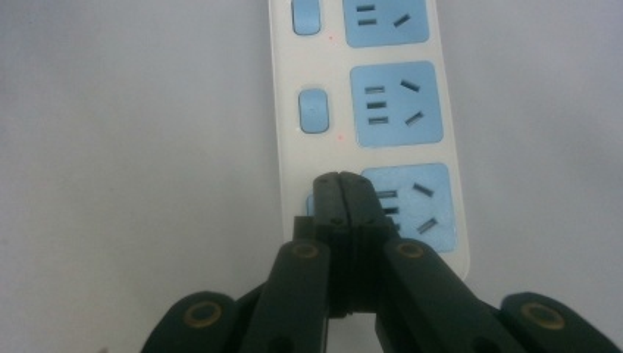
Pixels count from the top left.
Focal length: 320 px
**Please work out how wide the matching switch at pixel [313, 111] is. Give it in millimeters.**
Approximately 11 millimeters.

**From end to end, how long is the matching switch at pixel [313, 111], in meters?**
Approximately 0.019 meters.

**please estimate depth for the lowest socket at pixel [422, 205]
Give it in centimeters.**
Approximately 12.4 centimeters.

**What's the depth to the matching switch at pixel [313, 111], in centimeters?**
Approximately 13.1 centimeters.

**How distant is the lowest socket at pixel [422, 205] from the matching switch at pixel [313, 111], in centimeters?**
Approximately 5.7 centimeters.

